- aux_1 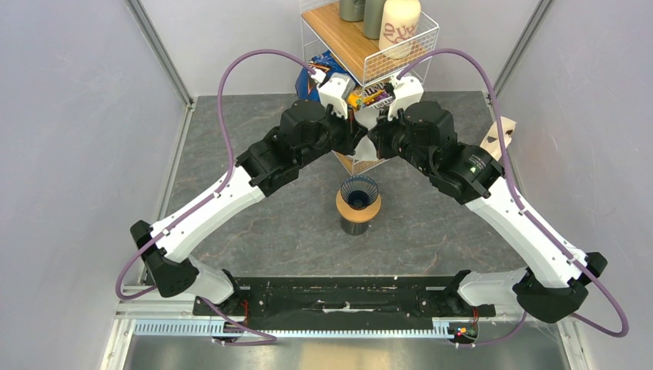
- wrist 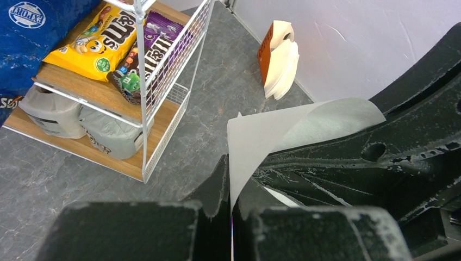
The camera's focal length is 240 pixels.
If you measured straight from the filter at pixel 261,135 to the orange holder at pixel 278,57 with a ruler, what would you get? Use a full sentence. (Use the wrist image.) The actual distance between the filter at pixel 261,135 and the orange holder at pixel 278,57 is close to 22.4 in.
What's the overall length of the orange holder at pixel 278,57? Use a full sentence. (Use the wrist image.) The estimate for the length of the orange holder at pixel 278,57 is 7.8 in.
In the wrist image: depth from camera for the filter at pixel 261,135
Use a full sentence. The photo places the filter at pixel 261,135 at a depth of 4.3 in.
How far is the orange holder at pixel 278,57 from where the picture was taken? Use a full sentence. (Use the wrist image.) The orange holder at pixel 278,57 appears at a camera distance of 24.9 in.
